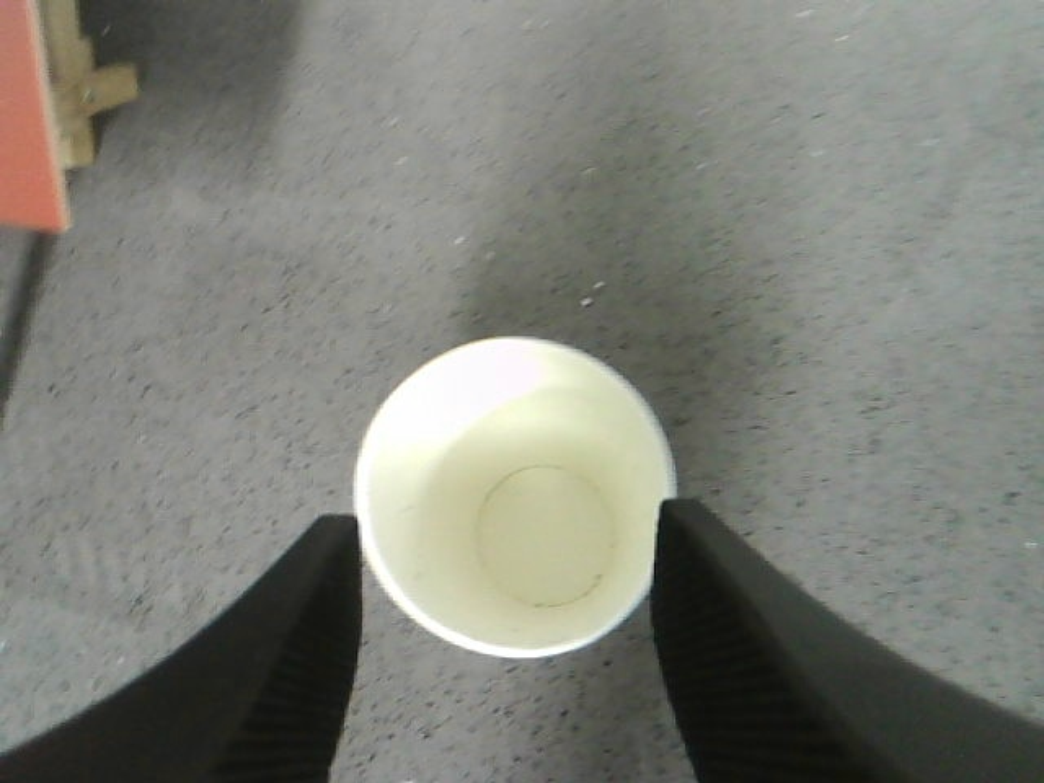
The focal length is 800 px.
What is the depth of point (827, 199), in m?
0.379
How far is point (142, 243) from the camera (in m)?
0.417
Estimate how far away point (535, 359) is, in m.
0.241
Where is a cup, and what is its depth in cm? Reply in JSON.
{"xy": [516, 465], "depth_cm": 33.9}
